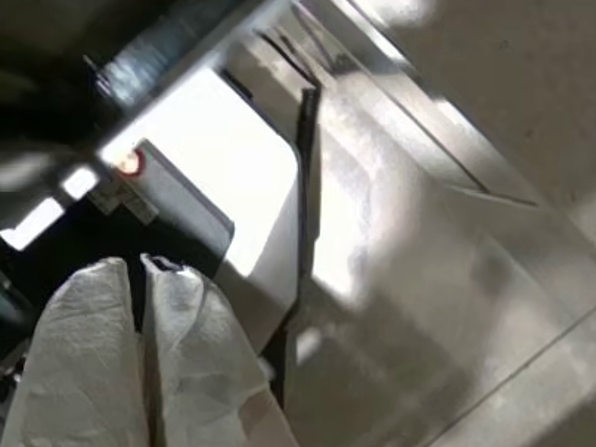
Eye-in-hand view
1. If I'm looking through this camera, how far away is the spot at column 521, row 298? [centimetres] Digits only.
118.8
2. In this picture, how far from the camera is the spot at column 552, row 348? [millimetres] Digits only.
1186
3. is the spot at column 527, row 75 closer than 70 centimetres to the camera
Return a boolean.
true
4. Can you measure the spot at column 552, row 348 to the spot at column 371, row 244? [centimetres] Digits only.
23.6
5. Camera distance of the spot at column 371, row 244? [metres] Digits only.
1.185
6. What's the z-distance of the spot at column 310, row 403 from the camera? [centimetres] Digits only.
120.6
